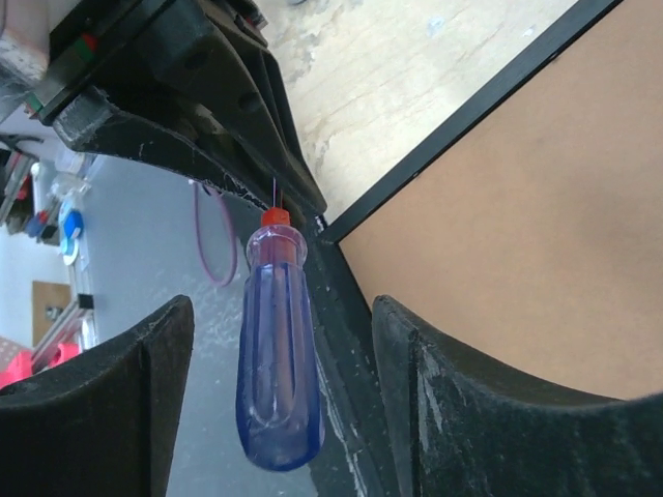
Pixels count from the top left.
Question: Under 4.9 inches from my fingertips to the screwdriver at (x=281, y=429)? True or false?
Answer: True.

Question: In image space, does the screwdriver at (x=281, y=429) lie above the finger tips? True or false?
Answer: False.

